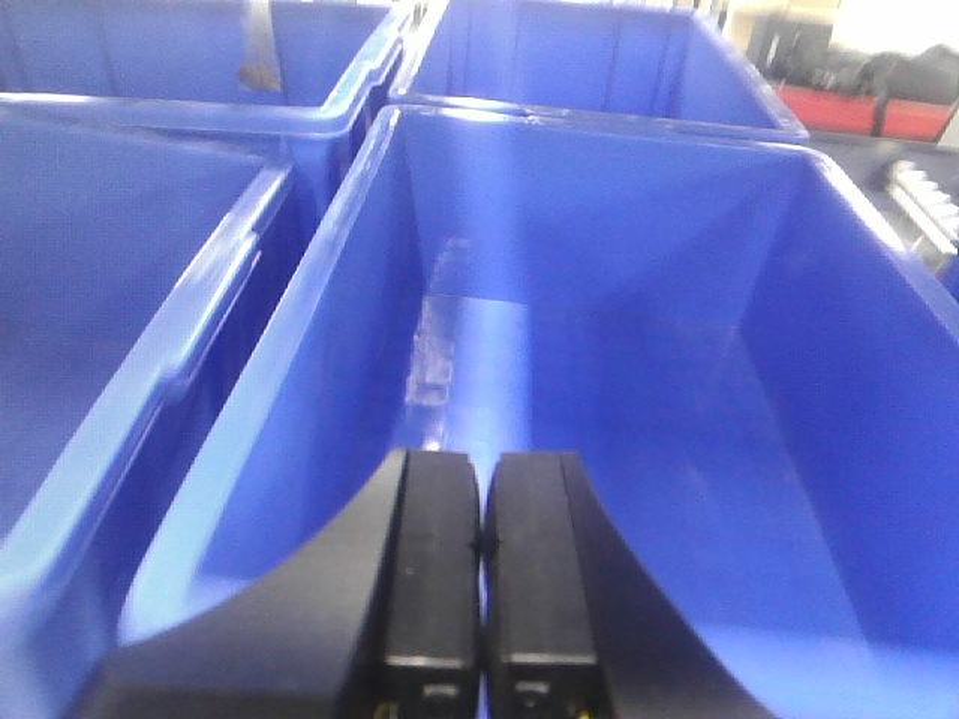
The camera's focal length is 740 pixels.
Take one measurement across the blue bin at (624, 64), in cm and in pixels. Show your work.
True span ≈ 34.4 cm
Opposite edges: (411, 43), (763, 79)
Span in pixels = √((763 − 411)² + (79 − 43)²) = 354 px
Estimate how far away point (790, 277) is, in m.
0.57
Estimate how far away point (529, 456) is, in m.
0.12
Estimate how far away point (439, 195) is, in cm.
60.5
